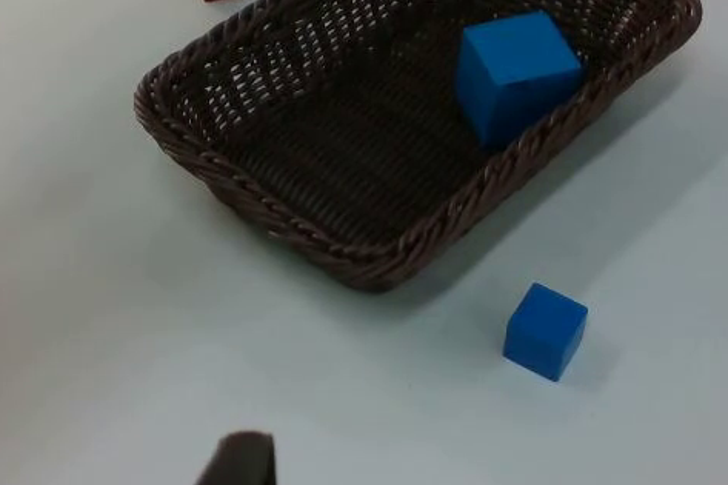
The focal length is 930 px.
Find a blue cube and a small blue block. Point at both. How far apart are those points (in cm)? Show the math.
Blue cube: pixel (519, 70), depth ≈ 51.3 cm
Small blue block: pixel (547, 324), depth ≈ 44.3 cm
Offset in the image plane ≈ 13.3 cm
Depth offset = 51.3 - 44.3 = 7.0 cm
Distance = √(offset in the image plane² + depth offset²) = √(13.3² + 7.0²) = 15.0 cm
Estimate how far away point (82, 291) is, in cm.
50.3
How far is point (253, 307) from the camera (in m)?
0.49
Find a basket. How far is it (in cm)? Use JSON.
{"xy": [310, 108], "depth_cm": 57.7}
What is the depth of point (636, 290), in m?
0.49
